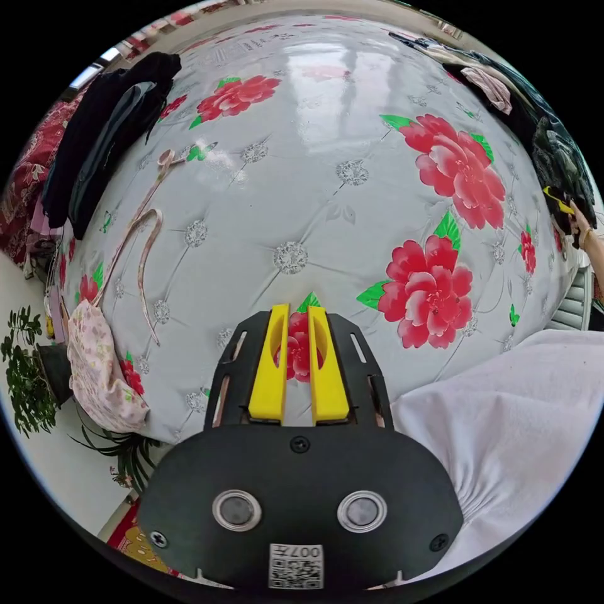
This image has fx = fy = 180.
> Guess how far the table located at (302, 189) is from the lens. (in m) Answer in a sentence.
The camera is separated from the table located at (302, 189) by 0.234 m.
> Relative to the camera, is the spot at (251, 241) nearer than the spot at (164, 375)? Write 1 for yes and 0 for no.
1
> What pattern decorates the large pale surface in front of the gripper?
Red flowers with green leaves and jewel-like motifs.
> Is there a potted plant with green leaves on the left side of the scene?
Yes, a leafy green plant is visible on the left.
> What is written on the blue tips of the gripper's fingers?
The fingers are yellow, with no visible writing.
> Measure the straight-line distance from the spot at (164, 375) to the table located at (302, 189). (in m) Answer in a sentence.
In the real scene, the spot at (164, 375) and the table located at (302, 189) are separated by 0.445 m, point to point.
